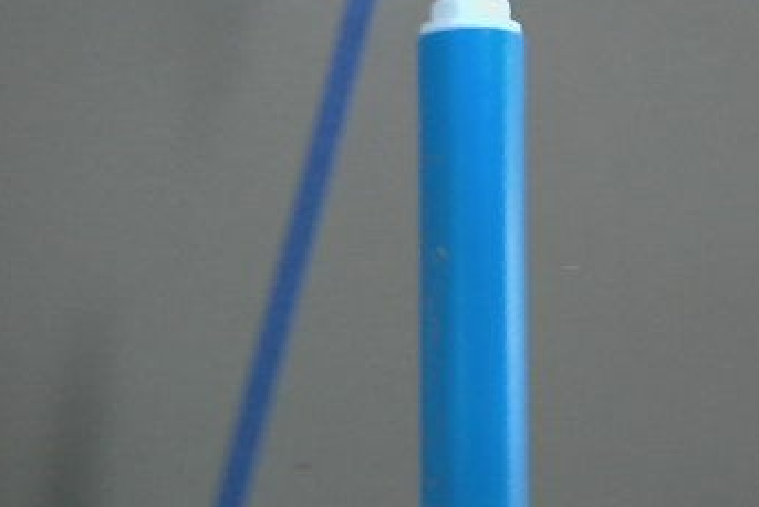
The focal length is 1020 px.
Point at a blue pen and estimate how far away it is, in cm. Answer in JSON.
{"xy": [468, 47], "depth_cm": 13.3}
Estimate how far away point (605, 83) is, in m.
0.38
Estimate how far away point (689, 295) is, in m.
0.38
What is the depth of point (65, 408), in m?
0.32
